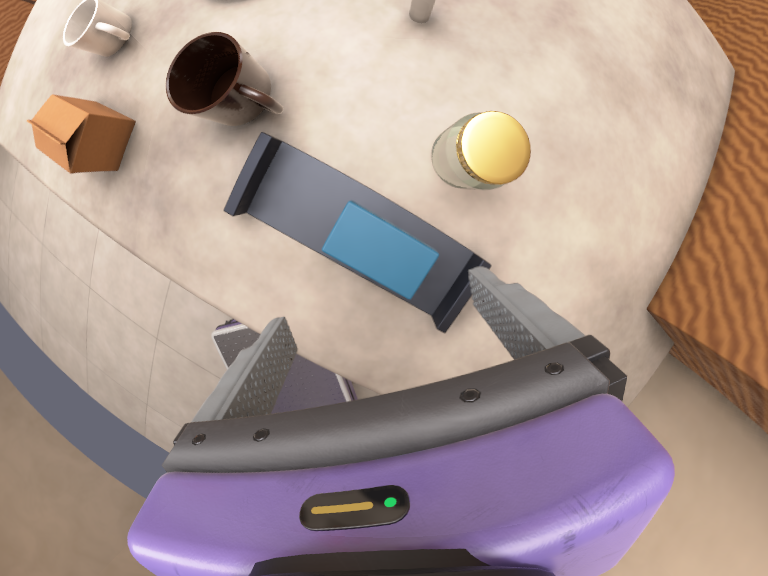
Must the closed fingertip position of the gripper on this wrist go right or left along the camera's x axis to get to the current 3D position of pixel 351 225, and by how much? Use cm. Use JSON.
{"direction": "left", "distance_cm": 3.0}

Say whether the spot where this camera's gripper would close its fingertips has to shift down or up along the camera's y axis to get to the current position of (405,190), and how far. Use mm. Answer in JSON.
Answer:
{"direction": "up", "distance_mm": 129}

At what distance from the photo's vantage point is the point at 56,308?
1374mm

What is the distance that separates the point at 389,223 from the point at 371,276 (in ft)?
0.191

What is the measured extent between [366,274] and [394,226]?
0.189ft

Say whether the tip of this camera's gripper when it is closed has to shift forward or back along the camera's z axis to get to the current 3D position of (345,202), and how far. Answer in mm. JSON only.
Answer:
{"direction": "forward", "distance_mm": 178}

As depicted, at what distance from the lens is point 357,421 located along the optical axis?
67 millimetres

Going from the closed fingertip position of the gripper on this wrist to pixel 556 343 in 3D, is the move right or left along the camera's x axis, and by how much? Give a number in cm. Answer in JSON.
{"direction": "right", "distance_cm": 5.7}

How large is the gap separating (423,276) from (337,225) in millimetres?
104

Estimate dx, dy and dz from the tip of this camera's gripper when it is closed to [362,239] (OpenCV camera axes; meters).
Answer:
(-0.019, -0.063, 0.134)

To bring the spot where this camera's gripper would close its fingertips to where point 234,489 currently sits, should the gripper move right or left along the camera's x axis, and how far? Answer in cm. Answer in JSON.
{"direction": "left", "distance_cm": 2.8}

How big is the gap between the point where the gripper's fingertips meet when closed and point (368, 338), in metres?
0.244

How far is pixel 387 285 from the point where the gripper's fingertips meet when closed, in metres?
0.151

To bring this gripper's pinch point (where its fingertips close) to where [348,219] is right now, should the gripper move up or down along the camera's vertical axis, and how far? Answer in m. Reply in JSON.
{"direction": "up", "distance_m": 0.083}

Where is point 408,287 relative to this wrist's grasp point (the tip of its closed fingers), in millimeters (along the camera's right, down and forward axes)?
(29, -15, 151)

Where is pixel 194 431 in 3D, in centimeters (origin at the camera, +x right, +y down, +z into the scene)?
(-5.4, 4.1, 7.3)

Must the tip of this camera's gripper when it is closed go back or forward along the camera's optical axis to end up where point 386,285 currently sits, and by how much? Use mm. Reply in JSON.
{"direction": "forward", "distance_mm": 150}

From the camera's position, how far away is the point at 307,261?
387mm

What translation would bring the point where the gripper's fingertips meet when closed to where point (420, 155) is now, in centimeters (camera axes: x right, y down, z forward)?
(4.6, -17.0, 16.4)

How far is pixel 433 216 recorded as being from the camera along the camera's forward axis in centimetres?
37.3
